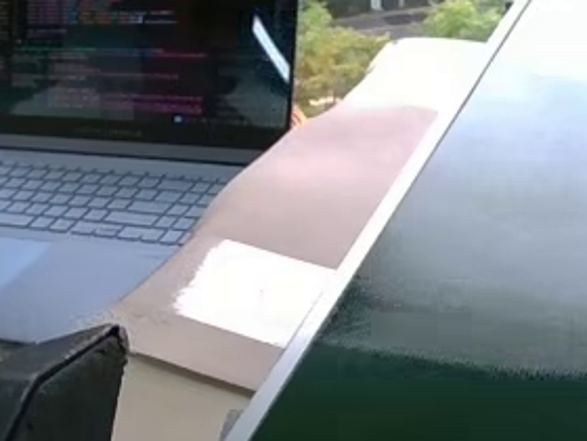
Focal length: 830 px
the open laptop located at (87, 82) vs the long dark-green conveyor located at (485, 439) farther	The open laptop
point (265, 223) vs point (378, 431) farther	Point (265, 223)
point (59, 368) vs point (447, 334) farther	Point (447, 334)
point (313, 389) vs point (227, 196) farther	Point (227, 196)
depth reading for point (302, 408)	16.3cm
